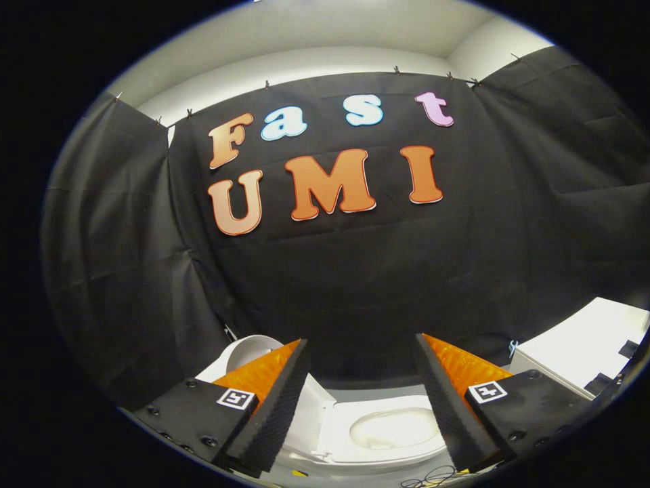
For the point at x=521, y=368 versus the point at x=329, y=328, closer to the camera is the point at x=521, y=368.
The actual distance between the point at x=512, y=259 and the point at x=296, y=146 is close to 133.1 centimetres.
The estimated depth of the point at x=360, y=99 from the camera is 97.8 centimetres.
